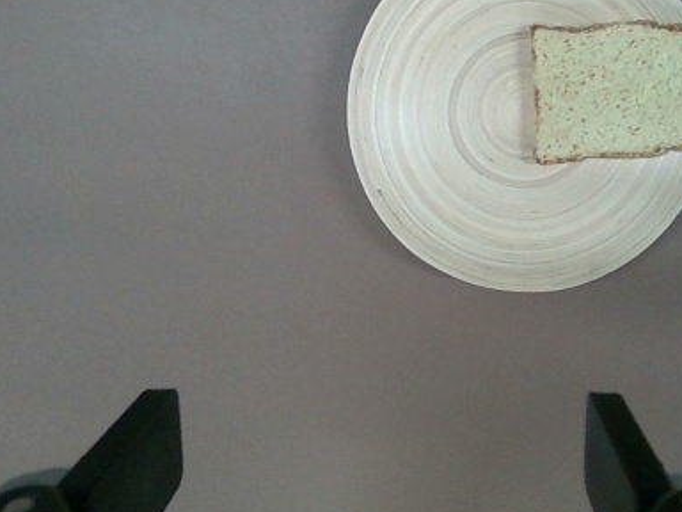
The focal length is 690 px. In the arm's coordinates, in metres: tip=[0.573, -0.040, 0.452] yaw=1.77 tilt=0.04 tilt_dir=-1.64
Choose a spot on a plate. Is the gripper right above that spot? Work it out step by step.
Plate: at (439, 157)
Spot straight below the gripper: (435, 205)
Offset right in the picture ≈ 0.003 m
Offset up in the picture ≈ 0.042 m
Picture right, in the arm's axes = (cos(yaw), sin(yaw)) = (cos(1.77), sin(1.77)) = (-0.198, 0.980)
Picture up, in the arm's axes = (-sin(yaw), cos(yaw)) = (-0.980, -0.198)
Move = offset right × picture right + offset up × picture up = 0.003 × (-0.198, 0.980) + 0.042 × (-0.980, -0.198) = (-0.042, -0.005) m
New position = tip + move = (0.573, -0.040) + (-0.042, -0.005) = (0.531, -0.045) m
Length of the move = √((-0.042)² + (-0.005)²) = 0.042 m
Lined up (within 0.02 m)? 0.042 ≥ 0.02, so no
